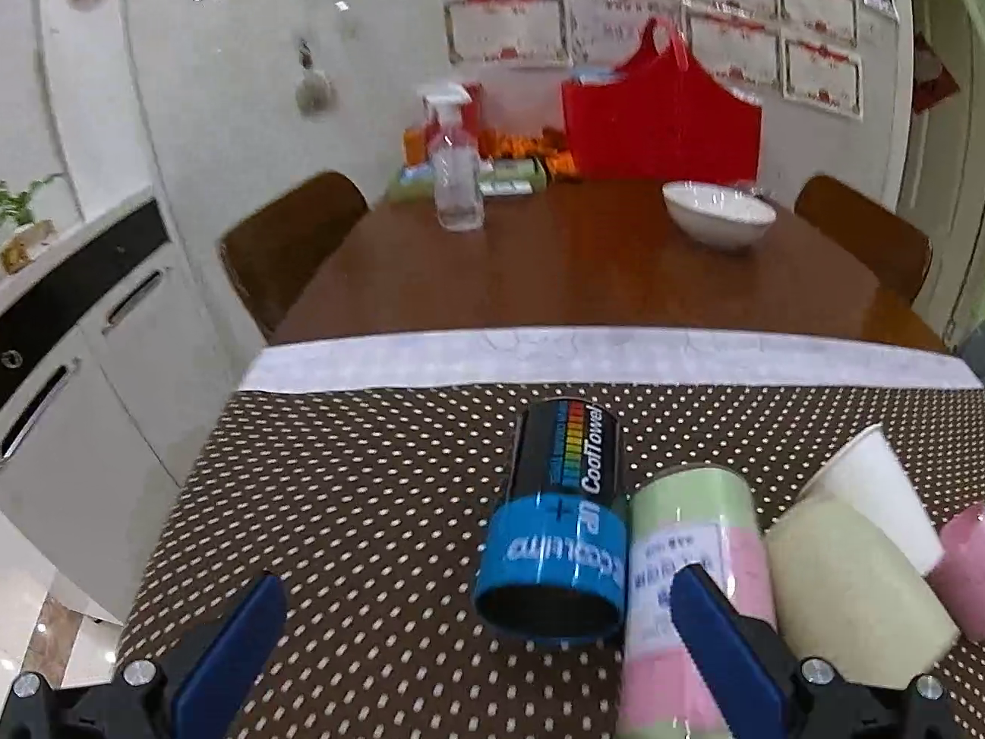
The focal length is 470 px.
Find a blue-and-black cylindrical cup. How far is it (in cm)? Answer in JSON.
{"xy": [559, 533], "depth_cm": 18.2}
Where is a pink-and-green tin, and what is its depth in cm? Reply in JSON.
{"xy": [658, 679], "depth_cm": 14.0}
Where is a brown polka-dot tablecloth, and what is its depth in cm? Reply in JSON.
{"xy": [359, 731], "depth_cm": 18.3}
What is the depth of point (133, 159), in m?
0.865
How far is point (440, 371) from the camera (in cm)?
37.0
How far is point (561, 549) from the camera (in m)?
0.177
